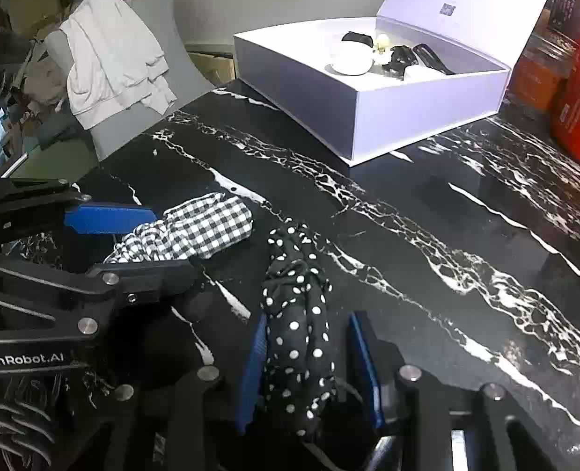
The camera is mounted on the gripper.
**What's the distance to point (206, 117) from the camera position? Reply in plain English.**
From the lens, point (206, 117) is about 263 mm away.

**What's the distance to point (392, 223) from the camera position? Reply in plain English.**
From the lens, point (392, 223) is about 164 mm away.

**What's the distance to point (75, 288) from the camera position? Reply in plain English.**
From the lens, point (75, 288) is about 82 mm away.

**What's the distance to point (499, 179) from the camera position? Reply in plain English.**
From the lens, point (499, 179) is about 182 mm away.

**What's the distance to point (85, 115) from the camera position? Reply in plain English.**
From the lens, point (85, 115) is about 601 mm away.

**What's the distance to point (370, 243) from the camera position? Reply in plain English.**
From the lens, point (370, 243) is about 156 mm away.

